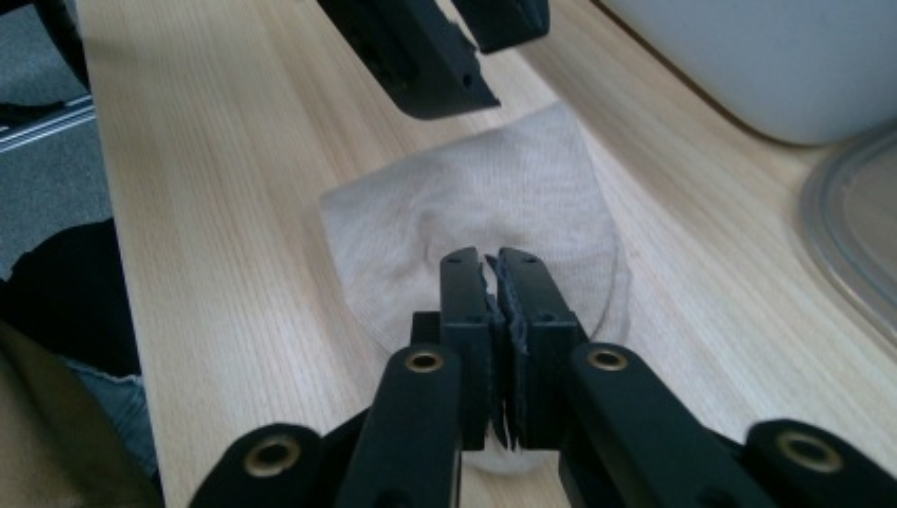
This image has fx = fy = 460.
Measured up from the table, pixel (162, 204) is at 0 cm.
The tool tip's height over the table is 4 cm.
